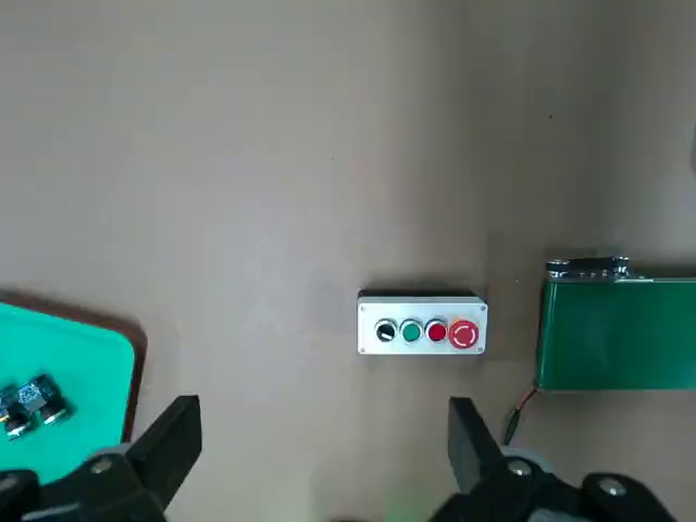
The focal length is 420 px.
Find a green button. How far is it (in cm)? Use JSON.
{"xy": [411, 331], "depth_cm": 54.9}
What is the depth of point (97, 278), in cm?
61.9
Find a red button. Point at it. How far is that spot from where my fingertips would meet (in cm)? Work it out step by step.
Where the fingertips would meet: pixel (327, 404), depth: about 15.6 cm
Red button: pixel (464, 331), depth: about 54.1 cm
Forward = object depth - fingertip depth = 54.1 - 15.6 = 38.5 cm
Right of the fingertips: about 15.6 cm
Down from the fingertips: about 3.2 cm
Straight-line distance = sqrt(forward^2 + right^2 + down^2) = sqrt(38.5^2 + 15.6^2 + 3.2^2) = 41.7 cm
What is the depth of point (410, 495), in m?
0.684
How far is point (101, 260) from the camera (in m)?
0.613
